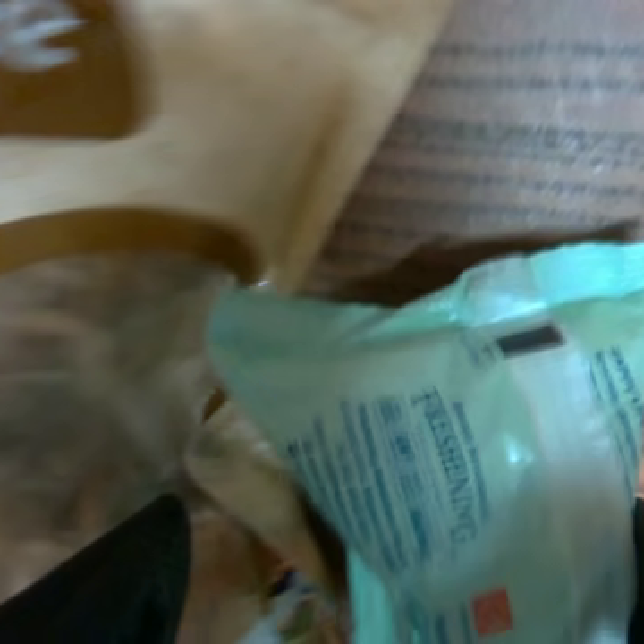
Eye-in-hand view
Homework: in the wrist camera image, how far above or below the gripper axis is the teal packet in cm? 2.3 cm up
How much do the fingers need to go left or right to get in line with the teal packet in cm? 0.9 cm to the right
